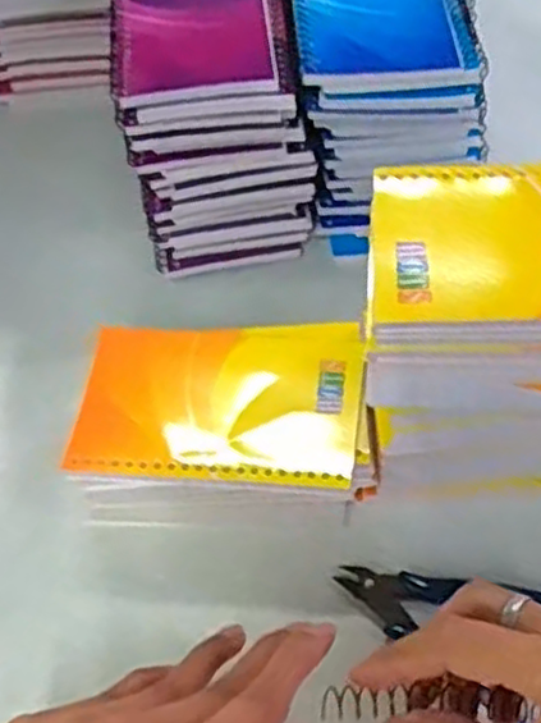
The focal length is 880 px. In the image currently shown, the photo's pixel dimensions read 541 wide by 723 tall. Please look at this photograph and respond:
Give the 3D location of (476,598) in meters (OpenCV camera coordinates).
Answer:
(0.073, 0.084, 0.301)

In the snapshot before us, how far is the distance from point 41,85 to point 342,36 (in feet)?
0.863

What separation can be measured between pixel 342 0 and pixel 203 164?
0.382 ft

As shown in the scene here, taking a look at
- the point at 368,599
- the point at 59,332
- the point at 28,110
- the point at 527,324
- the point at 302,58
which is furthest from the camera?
the point at 28,110

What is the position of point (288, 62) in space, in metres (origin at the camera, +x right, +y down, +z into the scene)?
(0.011, -0.154, 0.463)

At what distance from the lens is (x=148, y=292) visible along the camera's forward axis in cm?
53.0

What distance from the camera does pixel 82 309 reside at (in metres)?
0.518

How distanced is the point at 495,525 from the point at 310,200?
0.213 meters

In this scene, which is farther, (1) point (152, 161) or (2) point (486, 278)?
(1) point (152, 161)

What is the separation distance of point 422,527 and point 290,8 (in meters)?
0.287

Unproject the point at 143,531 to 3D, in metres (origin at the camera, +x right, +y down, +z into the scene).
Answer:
(-0.062, 0.085, 0.438)

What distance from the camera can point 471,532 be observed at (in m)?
0.421

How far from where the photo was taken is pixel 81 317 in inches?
20.28

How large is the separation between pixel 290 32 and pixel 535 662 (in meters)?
0.348

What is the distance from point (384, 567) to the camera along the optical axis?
0.410m

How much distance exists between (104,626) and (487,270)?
0.778ft

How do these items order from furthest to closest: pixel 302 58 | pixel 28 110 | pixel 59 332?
pixel 28 110 → pixel 59 332 → pixel 302 58

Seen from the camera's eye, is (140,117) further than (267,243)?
No

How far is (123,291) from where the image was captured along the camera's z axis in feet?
1.734

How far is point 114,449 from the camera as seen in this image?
1.345ft

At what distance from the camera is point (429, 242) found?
13.36 inches

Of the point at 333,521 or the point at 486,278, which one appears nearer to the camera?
the point at 486,278

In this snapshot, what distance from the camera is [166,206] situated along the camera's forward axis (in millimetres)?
503
